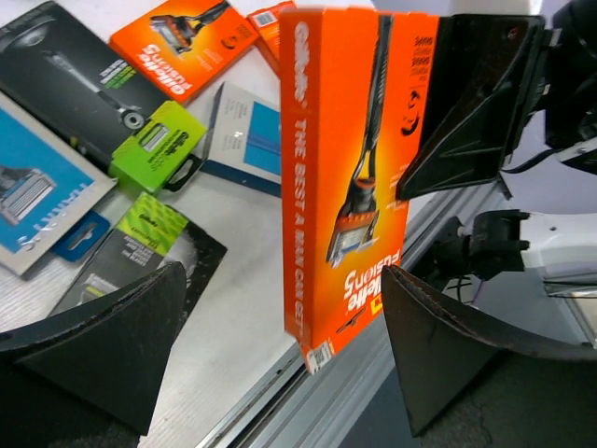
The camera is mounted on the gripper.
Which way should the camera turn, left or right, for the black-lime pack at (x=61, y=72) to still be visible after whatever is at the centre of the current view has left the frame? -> left
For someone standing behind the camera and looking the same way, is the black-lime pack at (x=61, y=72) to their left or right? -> left
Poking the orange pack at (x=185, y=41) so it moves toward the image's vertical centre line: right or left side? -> left
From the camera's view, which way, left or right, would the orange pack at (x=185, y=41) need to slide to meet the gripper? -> right
